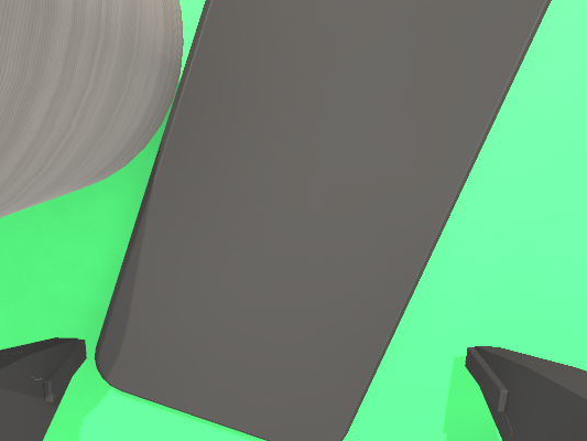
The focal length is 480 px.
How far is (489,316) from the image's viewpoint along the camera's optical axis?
0.133 meters

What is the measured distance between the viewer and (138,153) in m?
0.121

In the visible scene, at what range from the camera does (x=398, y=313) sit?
12.4 centimetres

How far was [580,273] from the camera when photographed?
131 millimetres

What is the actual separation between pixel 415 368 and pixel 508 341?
2.6 centimetres

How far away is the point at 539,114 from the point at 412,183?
0.037 metres

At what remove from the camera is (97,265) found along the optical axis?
12.7 cm

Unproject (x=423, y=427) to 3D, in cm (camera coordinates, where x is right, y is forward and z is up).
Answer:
(3.8, 14.0, -6.0)

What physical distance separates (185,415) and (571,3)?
0.146 meters

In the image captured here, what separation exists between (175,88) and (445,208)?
72 mm

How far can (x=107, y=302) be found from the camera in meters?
0.130

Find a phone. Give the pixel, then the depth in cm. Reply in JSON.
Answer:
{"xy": [310, 184], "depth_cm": 11.6}

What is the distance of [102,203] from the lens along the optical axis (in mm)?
124

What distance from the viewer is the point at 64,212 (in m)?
0.124

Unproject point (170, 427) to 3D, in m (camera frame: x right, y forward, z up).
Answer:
(-0.036, 0.138, -0.061)
